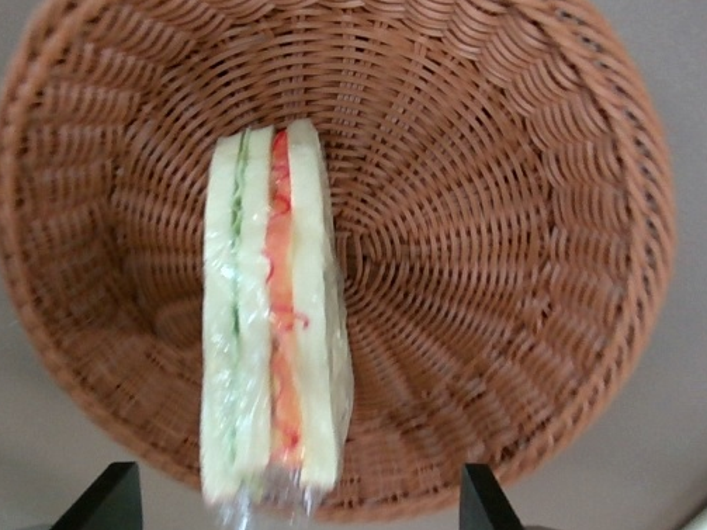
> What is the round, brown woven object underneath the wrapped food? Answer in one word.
Basket
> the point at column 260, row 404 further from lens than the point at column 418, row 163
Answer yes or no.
no
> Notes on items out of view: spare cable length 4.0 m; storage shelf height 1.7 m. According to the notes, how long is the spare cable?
4.0 m
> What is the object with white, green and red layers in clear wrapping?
It is a sandwich wrapped in clear plastic.
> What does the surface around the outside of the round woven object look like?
A plain grey surface
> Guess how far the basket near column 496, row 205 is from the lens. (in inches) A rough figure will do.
11 inches
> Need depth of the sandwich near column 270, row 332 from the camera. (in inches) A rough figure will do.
8 inches
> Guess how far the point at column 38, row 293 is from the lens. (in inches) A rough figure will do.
10 inches
